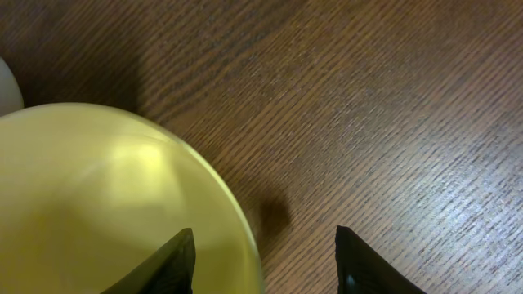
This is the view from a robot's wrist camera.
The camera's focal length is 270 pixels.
claw alignment to the yellow bowl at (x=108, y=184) - Left 0.072 meters and up 0.002 meters
depth of the yellow bowl - 0.125 meters
